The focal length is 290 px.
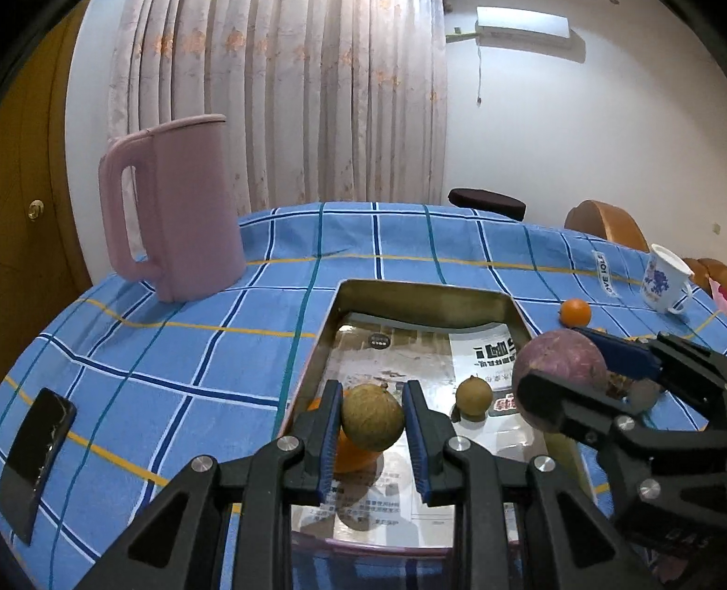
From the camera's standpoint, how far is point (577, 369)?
0.297ft

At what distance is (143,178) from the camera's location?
0.223 metres

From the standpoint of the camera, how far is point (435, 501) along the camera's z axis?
0.060m

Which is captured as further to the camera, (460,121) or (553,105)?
(460,121)

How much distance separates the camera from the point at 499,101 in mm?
1892

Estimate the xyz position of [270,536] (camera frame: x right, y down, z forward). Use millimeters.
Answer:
(-20, 49, 41)

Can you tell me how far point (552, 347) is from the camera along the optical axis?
0.103 metres

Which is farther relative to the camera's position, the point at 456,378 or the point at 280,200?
the point at 280,200

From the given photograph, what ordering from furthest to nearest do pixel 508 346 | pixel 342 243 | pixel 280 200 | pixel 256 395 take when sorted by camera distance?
pixel 280 200 > pixel 342 243 > pixel 508 346 > pixel 256 395

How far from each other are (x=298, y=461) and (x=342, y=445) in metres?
0.060

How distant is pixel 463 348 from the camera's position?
231 mm

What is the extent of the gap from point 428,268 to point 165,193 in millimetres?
327

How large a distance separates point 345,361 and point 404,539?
0.139 metres

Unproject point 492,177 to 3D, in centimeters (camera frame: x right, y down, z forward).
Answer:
(116.9, -109.9, 227.8)

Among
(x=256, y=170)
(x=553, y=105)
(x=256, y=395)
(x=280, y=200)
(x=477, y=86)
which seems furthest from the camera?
(x=477, y=86)

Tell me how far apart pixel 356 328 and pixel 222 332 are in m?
0.127

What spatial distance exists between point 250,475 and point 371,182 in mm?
1714

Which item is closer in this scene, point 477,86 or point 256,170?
point 256,170

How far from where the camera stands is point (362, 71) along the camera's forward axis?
1185 millimetres

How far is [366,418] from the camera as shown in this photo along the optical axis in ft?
0.326

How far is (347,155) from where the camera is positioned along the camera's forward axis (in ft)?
4.303

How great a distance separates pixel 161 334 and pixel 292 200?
108.4 cm

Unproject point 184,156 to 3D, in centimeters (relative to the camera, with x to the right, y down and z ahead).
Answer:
(-18.9, -15.1, 23.4)
